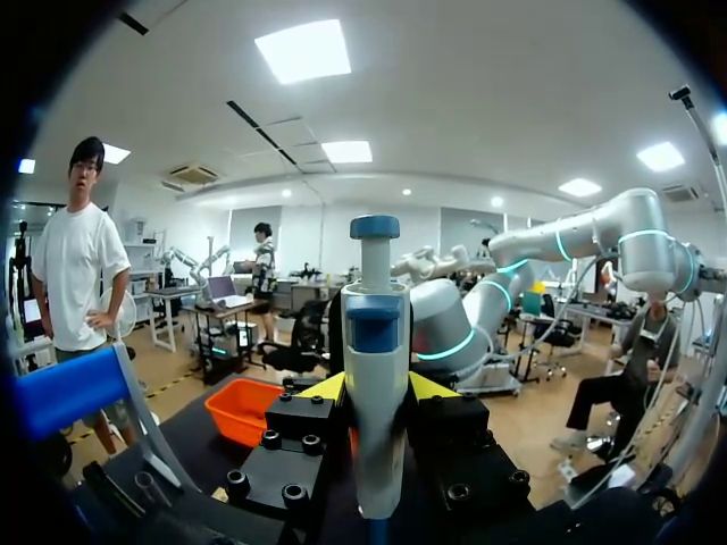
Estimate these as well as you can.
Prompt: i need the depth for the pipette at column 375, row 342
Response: Somewhere near 0.08m.

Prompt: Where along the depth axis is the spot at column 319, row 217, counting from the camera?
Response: Somewhere near 5.15m.

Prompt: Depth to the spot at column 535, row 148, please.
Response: That's 2.05m.

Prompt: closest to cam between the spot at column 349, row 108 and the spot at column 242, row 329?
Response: Should be the spot at column 349, row 108.

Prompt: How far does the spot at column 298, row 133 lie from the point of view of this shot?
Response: Around 2.29m.

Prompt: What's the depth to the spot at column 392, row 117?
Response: 2.02m or so.

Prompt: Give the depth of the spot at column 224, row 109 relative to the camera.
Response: It's roughly 1.51m from the lens.

